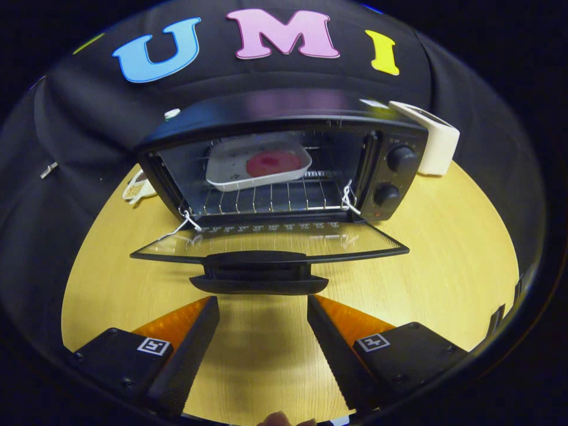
### Checking: how far is the spot at (378,300) from my camera right now? A rough figure will do. Don't use digits.
twenty-one centimetres

### Need depth of the toaster oven at (283,114) from the camera. A rough figure will do. Don't use digits.
seventeen centimetres

### I want the one farther from the camera, the spot at (199,311) or the spot at (226,214).
the spot at (226,214)

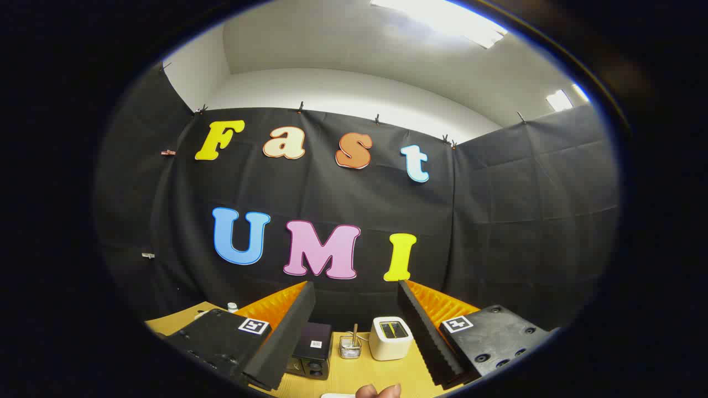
### Checking: how far is the white cube-shaped gadget at (390,338) from my camera right now? A rough figure will do. Don't use digits.
forty-five centimetres

### Need depth of the spot at (321,152) from the camera. A rough figure will do. Don't use digits.
ninety-three centimetres

### I want the one farther from the camera, the spot at (384,116) or the spot at (277,275).
the spot at (384,116)

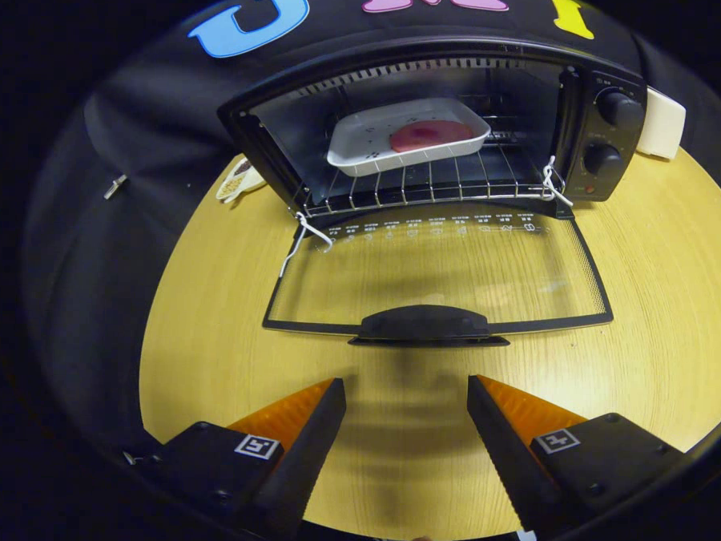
### Checking: how far is the spot at (271,252) from my camera right now? A rough figure will do. Don't use digits.
thirty-two centimetres

### Need depth of the spot at (620,259) from the camera. A rough figure will do. Don't use digits.
sixteen centimetres

### I want the one farther from the camera, the spot at (205,256) or the spot at (622,274).
the spot at (205,256)

